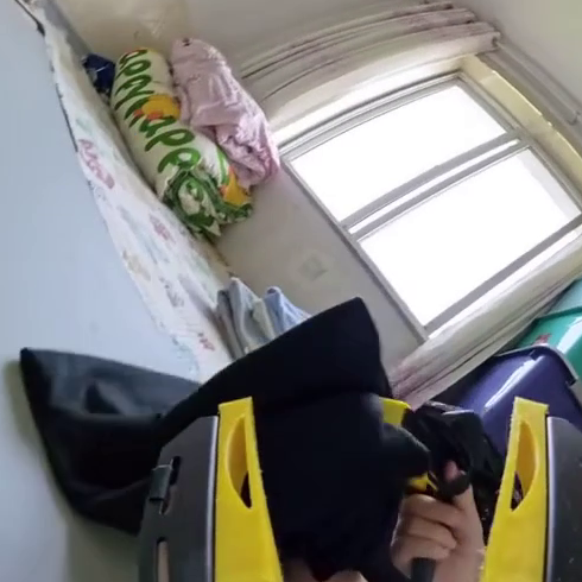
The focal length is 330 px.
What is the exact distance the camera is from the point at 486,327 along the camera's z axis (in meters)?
1.327

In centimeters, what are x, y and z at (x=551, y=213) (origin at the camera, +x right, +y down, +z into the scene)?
(175.3, -68.2, 188.4)

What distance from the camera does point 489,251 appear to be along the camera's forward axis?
1873mm

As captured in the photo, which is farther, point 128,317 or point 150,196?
point 150,196

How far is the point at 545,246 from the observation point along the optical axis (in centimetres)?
180.2

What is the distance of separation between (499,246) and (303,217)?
4.046 ft

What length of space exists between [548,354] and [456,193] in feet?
4.956

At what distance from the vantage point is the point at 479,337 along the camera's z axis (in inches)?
51.93

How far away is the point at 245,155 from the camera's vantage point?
162.9 cm

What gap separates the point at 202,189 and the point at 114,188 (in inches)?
28.54

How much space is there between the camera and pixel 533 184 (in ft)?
6.453

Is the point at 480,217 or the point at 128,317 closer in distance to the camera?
the point at 128,317

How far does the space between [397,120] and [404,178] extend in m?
0.541

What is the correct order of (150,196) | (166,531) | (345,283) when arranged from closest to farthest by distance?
(166,531), (150,196), (345,283)

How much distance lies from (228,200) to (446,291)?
131.1cm

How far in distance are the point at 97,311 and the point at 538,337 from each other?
4.765 feet

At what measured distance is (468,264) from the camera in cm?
187.4

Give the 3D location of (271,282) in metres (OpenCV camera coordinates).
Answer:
(-0.105, -0.048, 1.806)

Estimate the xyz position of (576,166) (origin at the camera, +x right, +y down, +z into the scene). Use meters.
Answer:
(1.960, -1.099, 1.826)

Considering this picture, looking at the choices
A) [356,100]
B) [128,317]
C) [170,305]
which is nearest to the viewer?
[128,317]

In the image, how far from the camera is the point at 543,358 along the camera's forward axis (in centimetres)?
81.5

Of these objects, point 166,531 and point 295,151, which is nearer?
point 166,531

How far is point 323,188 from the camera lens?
2.204 metres
